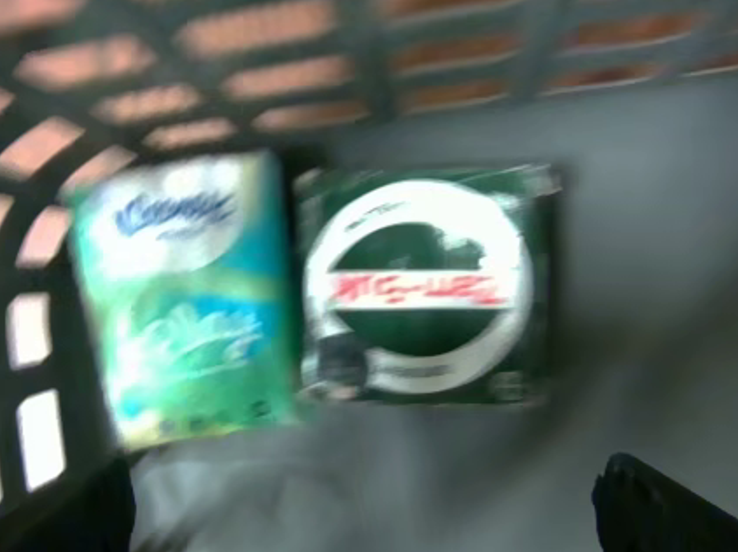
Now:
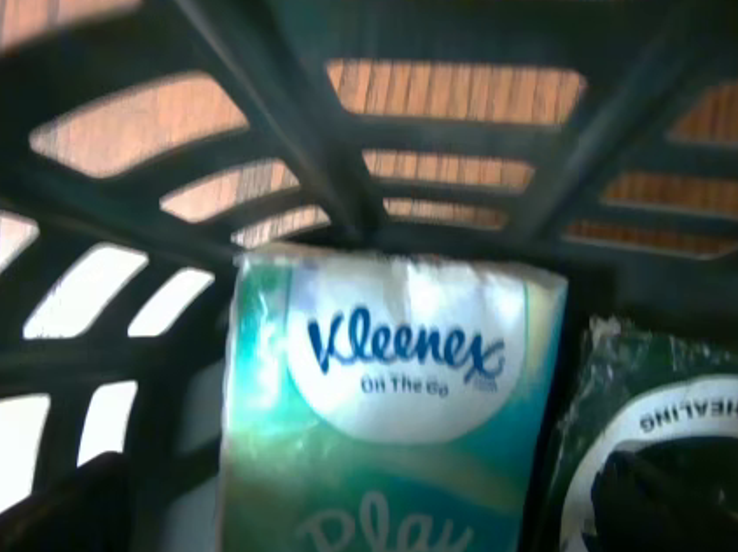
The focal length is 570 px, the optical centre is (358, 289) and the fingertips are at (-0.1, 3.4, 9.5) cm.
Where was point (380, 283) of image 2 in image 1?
[151, 179]
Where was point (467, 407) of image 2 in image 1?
[221, 237]
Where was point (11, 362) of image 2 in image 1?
out of view
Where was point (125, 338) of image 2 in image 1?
[20, 257]
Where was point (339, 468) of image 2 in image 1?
[156, 293]
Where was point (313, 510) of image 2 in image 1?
[149, 323]
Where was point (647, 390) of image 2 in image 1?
[342, 207]
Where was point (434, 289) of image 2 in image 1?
[185, 174]
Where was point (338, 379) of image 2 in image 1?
[138, 239]
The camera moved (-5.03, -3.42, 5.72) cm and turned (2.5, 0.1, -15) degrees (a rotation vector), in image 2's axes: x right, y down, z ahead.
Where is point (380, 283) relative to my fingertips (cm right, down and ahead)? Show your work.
In image 1: (151, 179)
Lens distortion: small
Without the rotation = (151, 179) rotated by (-2.5, -0.1, 15) degrees = (184, 155)
Shift in x = 184 − 380 = -196 px
Pixels from centre = 184 − 358 = -174 px
Depth = (focal length × move right − pixels from centre × move ahead) / shift = (570 × (-5.03) − (-174) × 5.72) / (-196) = (-2867.1 − (-995.28)) / (-196) = -1871.82 / (-196) = 9.6 cm
Right of the camera = (x − centre x) × depth / focal length = (380 − 358) × 9.6 / 570 = 0.4 cm
Down from the camera = (y − centre y) × depth / focal length = (283 − 289) × 9.6 / 570 = -0.1 cm
Offset = (right, down, depth) − fingertips = (0.4, -0.1, 9.6) − (-0.1, 3.4, 9.5) = (0.5, -3.5, 0.1) cm
If I closed now, would that point be between the fingertips? no
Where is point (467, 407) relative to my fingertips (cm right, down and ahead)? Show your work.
In image 1: (221, 237)
Lens distortion: small
Without the rotation = (221, 237) rotated by (-2.5, -0.1, 15) degrees = (235, 228)
Shift in x = 235 − 467 = -232 px
Pixels from centre = 235 − 358 = -123 px
Depth = (focal length × move right − pixels from centre × move ahead) / shift = (570 × (-5.03) − (-123) × 5.72) / (-232) = (-2867.1 − (-703.56)) / (-232) = -2163.54 / (-232) = 9.3 cm
Right of the camera = (x − centre x) × depth / focal length = (467 − 358) × 9.3 / 570 = 1.8 cm
Down from the camera = (y − centre y) × depth / focal length = (407 − 289) × 9.3 / 570 = 1.9 cm
Offset = (right, down, depth) − fingertips = (1.8, 1.9, 9.3) − (-0.1, 3.4, 9.5) = (1.9, -1.5, -0.2) cm
If I closed now, would that point be between the fingertips? maybe
